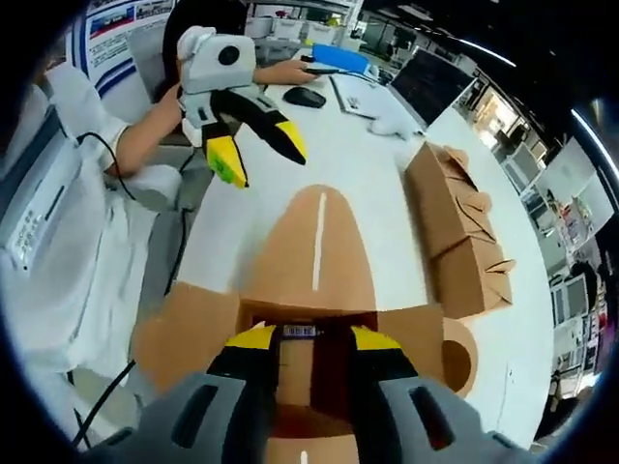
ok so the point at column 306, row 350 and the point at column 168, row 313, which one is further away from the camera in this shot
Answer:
point at column 306, row 350
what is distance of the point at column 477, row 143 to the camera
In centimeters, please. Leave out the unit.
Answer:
72.4
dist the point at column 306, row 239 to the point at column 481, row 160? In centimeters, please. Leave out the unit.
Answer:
89.5
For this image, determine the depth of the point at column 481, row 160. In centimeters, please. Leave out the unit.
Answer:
59.4
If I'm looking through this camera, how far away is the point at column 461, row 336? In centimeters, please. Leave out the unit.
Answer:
11.0
